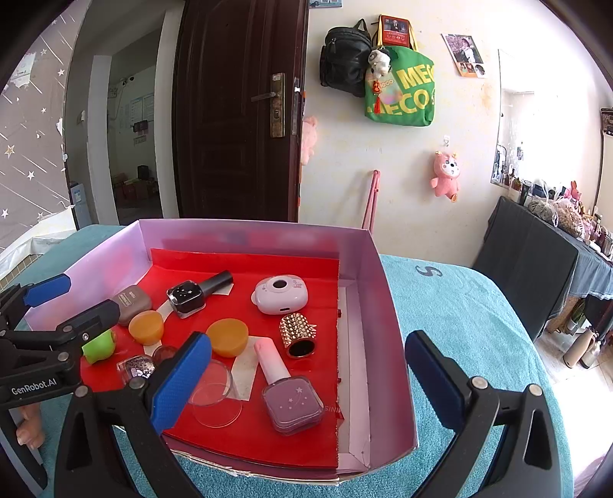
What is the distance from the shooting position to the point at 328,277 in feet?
0.864

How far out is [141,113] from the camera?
273.2cm

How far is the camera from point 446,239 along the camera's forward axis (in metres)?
1.159

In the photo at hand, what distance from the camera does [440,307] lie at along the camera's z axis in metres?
0.239

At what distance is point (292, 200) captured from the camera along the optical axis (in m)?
0.897

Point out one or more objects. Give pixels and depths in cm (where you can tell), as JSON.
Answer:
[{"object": "clear round lid", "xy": [214, 398]}, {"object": "gold studded cylinder", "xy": [299, 333], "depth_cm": 17.3}, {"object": "pink square nail-polish bottle", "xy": [287, 398], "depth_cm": 13.0}]

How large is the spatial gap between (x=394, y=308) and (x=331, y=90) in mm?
1125

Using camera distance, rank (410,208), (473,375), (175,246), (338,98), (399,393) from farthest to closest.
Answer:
(410,208) → (338,98) → (175,246) → (473,375) → (399,393)

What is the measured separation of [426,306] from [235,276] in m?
0.227

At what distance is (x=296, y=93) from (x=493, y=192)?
114.0 centimetres

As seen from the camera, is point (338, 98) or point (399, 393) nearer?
point (399, 393)

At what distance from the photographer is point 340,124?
3.164 ft

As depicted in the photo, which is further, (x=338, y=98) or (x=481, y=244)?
(x=481, y=244)

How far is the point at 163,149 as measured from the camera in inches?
44.05

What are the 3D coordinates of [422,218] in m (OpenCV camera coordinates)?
(0.615, -0.252, 1.126)

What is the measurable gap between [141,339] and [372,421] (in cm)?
19.7

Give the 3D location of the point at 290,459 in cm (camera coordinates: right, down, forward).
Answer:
(-1.0, 11.9, 10.7)

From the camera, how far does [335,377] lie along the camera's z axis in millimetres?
165
